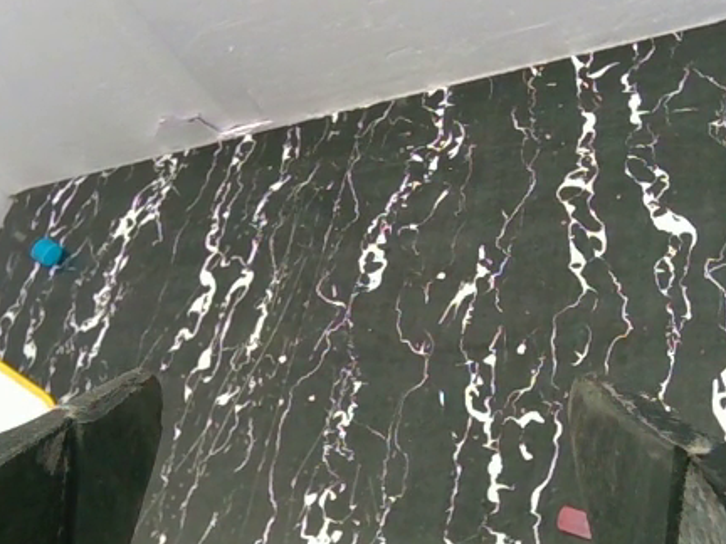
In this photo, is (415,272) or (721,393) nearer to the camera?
(721,393)

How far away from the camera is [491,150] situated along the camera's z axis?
0.560m

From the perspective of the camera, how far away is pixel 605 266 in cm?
45.3

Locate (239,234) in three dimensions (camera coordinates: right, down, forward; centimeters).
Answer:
(-11.0, -3.3, 66.4)

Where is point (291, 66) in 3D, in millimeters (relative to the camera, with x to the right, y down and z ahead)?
(-63, -184, 665)

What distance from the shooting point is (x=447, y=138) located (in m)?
0.593

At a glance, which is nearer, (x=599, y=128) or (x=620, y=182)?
(x=620, y=182)

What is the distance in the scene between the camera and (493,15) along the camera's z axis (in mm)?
568

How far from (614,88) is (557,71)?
0.055m

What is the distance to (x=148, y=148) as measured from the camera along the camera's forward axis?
2.666 ft

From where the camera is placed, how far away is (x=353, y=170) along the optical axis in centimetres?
63.0

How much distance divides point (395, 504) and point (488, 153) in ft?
0.898

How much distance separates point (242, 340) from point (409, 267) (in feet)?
0.490

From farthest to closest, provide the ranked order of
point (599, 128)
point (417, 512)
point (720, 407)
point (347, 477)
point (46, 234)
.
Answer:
point (46, 234), point (599, 128), point (347, 477), point (417, 512), point (720, 407)

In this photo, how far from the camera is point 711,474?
3.36 inches

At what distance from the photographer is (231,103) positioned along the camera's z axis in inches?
28.56

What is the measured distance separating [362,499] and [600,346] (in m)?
0.174

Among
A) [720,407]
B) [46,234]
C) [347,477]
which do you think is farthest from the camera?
[46,234]

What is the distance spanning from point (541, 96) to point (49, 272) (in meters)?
0.545

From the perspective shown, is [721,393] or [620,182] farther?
[620,182]

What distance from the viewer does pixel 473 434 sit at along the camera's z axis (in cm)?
43.7

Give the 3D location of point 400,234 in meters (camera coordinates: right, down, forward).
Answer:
(0.030, -0.028, 0.559)

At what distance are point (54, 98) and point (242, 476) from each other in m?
0.484
